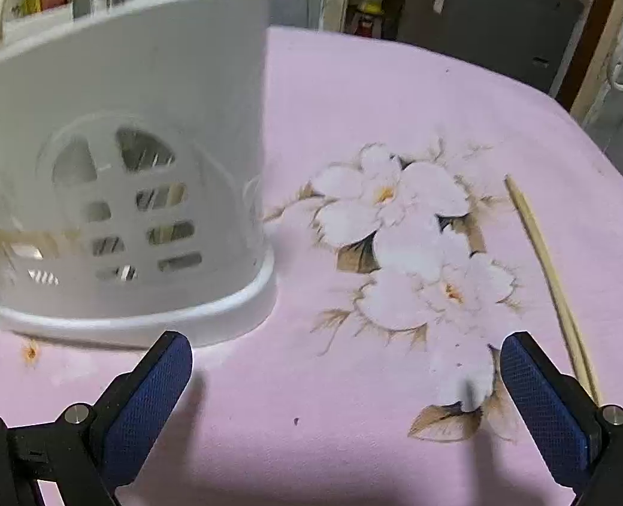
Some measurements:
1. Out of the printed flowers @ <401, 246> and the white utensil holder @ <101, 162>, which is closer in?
white utensil holder
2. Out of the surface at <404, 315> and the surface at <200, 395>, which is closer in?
surface at <200, 395>
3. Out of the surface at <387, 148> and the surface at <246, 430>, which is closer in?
surface at <246, 430>
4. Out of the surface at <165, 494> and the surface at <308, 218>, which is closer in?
surface at <165, 494>
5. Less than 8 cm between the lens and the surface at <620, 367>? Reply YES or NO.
NO
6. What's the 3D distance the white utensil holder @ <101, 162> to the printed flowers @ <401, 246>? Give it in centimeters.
14.6
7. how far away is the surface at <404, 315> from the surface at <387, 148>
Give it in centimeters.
13.2
